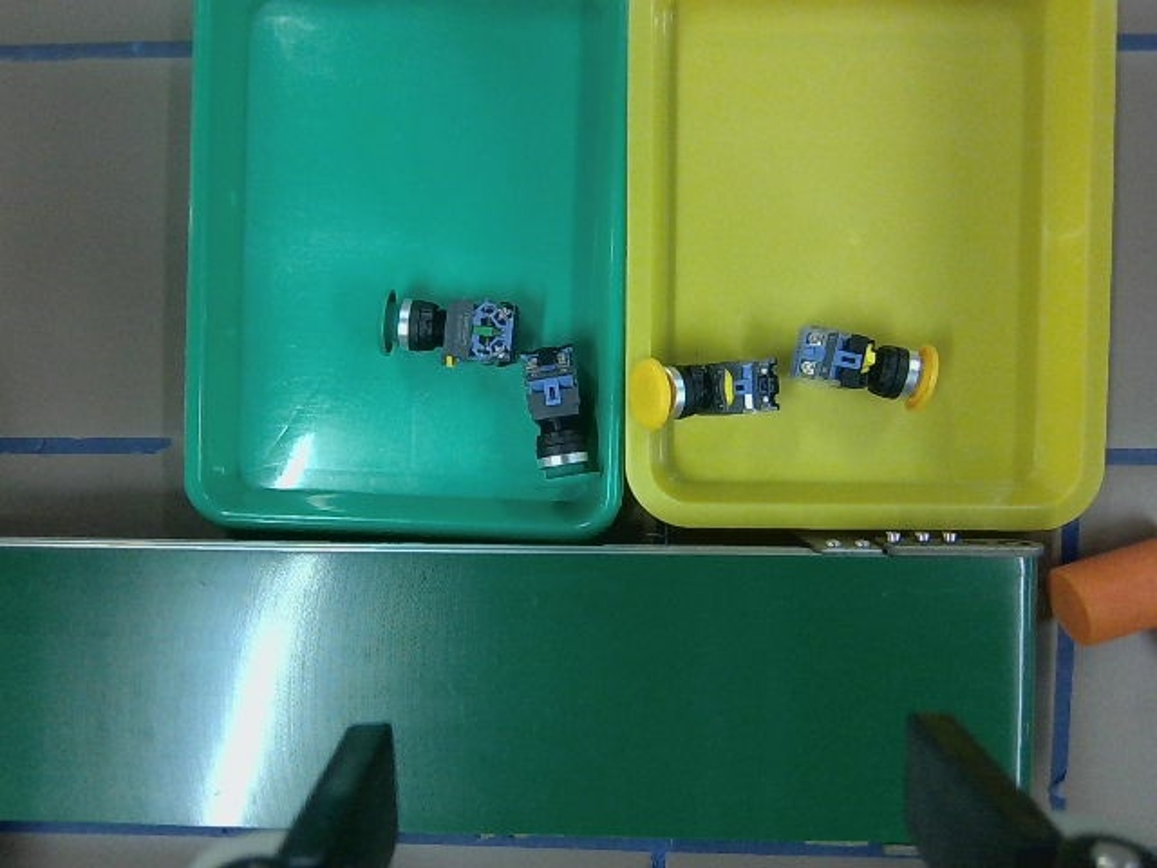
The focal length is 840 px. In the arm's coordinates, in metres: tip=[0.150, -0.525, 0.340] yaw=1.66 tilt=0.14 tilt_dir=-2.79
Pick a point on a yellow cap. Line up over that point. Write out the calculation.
Yellow cap: pixel (648, 387)
Where the gripper would land: (627, 559)
Offset right in the image ≈ 0.013 m
Offset up in the image ≈ 0.088 m
Image right, in the arm's axes = (cos(yaw), sin(yaw)) = (cos(1.66), sin(1.66)) = (-0.089, 0.996)
Image up, in the arm's axes = (-sin(yaw), cos(yaw)) = (-0.996, -0.089)
Move = offset right × image right + offset up × image up = 0.013 × (-0.089, 0.996) + 0.088 × (-0.996, -0.089) = (-0.089, 0.005) m
Target = tip + move = (0.150, -0.525) + (-0.089, 0.005) = (0.061, -0.520) m
Length of the move = √((-0.089)² + 0.005²) = 0.089 m
Lined up already (within 0.02 m)? 0.089 ≥ 0.02, so no
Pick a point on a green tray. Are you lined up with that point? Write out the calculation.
Green tray: pixel (411, 149)
Where the gripper would land: (627, 559)
Offset right in the image ≈ -0.122 m
Offset up in the image ≈ 0.235 m
Image right, in the arm's axes = (cos(yaw), sin(yaw)) = (cos(1.66), sin(1.66)) = (-0.089, 0.996)
Image up, in the arm's axes = (-sin(yaw), cos(yaw)) = (-0.996, -0.089)
Move = offset right × image right + offset up × image up = -0.122 × (-0.089, 0.996) + 0.235 × (-0.996, -0.089) = (-0.223, -0.142) m
Target = tip + move = (0.150, -0.525) + (-0.223, -0.142) = (-0.073, -0.667) m
Length of the move = √((-0.223)² + (-0.142)²) = 0.264 m
Lined up (within 0.02 m)? 0.264 ≥ 0.02, so no
